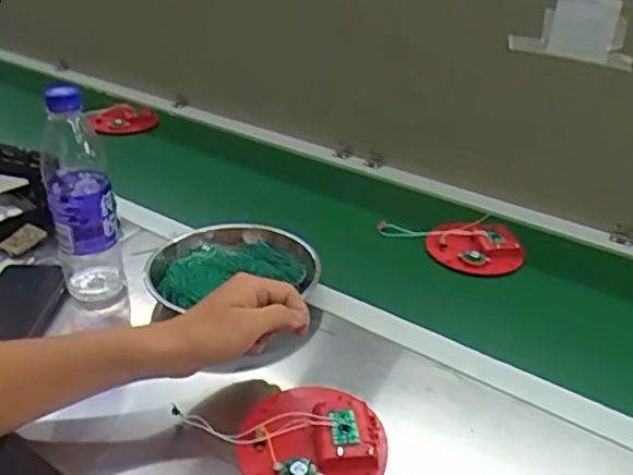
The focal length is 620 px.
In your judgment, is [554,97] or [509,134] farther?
[509,134]

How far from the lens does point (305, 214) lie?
102.8cm

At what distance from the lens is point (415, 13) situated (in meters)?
1.02

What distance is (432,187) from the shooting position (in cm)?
97.9

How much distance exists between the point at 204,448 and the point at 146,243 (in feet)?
1.25

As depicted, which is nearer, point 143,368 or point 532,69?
point 143,368

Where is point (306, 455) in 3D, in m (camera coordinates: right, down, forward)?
(-0.008, 0.175, 0.498)

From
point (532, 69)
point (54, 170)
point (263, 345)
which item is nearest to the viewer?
point (263, 345)

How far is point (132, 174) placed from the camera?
1.16 metres

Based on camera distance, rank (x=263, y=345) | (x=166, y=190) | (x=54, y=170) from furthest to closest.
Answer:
(x=166, y=190) > (x=54, y=170) > (x=263, y=345)

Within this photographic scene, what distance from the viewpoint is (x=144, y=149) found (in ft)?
3.81

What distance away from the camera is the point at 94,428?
552 mm

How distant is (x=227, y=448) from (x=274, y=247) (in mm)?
299

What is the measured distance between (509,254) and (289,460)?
1.413 ft

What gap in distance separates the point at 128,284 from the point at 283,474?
0.33 metres

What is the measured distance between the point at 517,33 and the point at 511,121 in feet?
0.83

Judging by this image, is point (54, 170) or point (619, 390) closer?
point (54, 170)

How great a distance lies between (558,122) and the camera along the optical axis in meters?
1.05

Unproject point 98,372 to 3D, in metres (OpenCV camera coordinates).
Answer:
(-0.177, 0.109, 0.504)

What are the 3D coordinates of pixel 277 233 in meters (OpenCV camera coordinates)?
(-0.048, -0.005, 0.767)

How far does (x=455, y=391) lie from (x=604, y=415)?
13.4 centimetres

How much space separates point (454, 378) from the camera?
606 millimetres

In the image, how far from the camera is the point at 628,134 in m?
1.06
